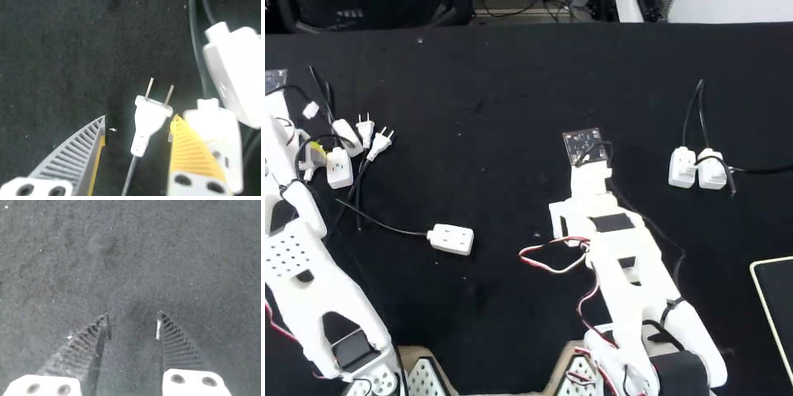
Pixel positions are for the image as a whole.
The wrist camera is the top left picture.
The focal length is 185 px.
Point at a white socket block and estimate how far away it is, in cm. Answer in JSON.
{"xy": [213, 135], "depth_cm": 10.2}
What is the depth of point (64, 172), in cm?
8.2
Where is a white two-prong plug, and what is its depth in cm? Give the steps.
Pixel: (148, 116)
Opposite edges: (134, 116), (165, 119)
Size in the image = sqrt((165 - 134)^2 + (119 - 116)^2) = 31 px
Physical size ≈ 2.0 cm
Depth = focal length * physical size / size in the image = 185 * 2.0 / 31 = 11.9 cm
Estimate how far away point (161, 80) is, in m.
0.12
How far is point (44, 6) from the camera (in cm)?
12.5
